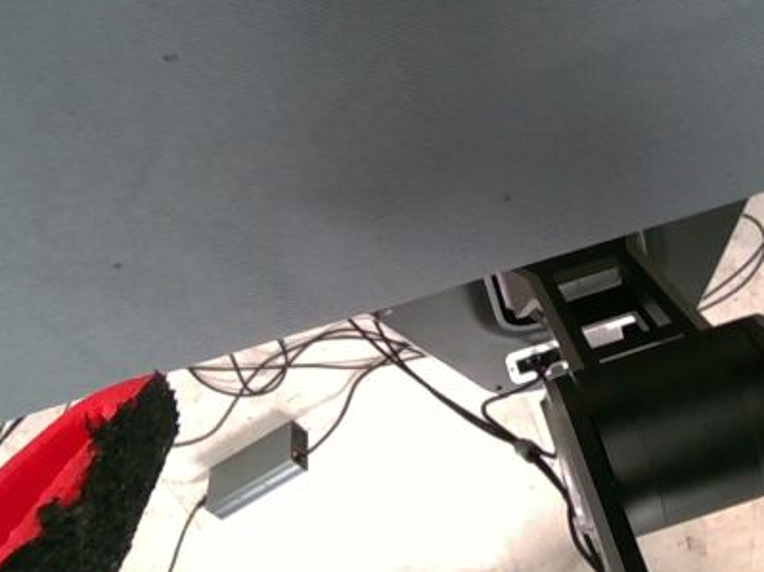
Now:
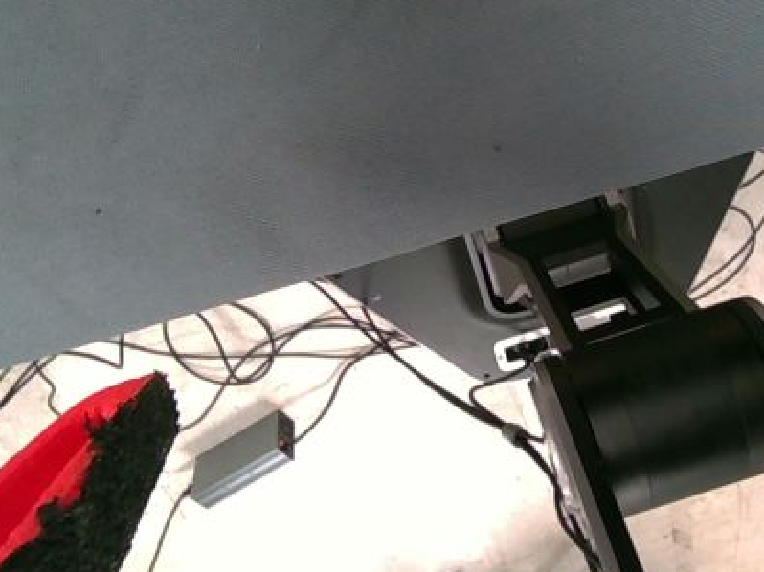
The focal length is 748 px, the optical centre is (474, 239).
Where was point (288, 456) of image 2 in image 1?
[301, 466]
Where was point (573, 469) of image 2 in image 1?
[585, 490]
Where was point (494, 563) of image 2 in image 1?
[508, 571]
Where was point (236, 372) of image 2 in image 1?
[249, 383]
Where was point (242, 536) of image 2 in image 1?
[256, 546]
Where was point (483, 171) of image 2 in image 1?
[494, 220]
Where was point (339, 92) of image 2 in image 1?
[352, 149]
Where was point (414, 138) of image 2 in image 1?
[426, 190]
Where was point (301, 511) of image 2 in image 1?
[315, 521]
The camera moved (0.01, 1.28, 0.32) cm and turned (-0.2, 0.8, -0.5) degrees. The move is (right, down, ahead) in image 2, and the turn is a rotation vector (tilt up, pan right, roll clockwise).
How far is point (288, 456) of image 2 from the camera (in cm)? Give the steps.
Same point in image 1: (301, 466)
Lens distortion: small
Without the rotation = (301, 466) rotated by (0.2, -0.8, 0.5) degrees = (288, 462)
Disparity in y = 462 − 456 = 6 px, too small to triangulate
Estimated depth ≈ 137.6 cm
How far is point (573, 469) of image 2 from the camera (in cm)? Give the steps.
Same point in image 1: (585, 490)
Lens distortion: small
Without the rotation = (585, 490) rotated by (0.2, -0.8, 0.5) degrees = (572, 488)
Disparity in y = 488 − 469 = 19 px
Pixels from centre = 488 − 239 = 249 px
Depth = (focal length × move down − pixels from centre × move ahead) / disparity = (748 × 1.28 − 249 × 0.32) / 19 = (957.44 − 79.68) / 19 = 877.76 / 19 = 46.2 cm
